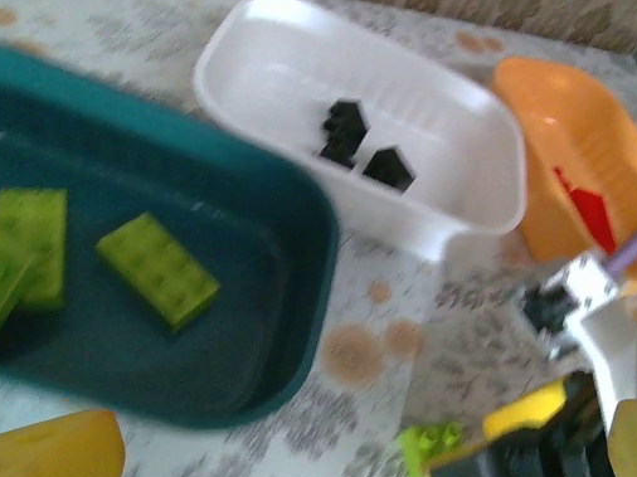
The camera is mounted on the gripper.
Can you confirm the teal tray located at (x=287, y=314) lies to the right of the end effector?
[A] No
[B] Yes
A
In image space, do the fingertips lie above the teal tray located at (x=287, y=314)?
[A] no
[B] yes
A
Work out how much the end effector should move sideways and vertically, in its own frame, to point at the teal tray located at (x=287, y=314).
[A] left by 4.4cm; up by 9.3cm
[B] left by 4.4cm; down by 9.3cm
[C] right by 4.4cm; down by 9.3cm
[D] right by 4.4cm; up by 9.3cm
B
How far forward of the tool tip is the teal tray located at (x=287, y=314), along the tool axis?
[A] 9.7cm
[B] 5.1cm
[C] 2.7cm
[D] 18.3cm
D
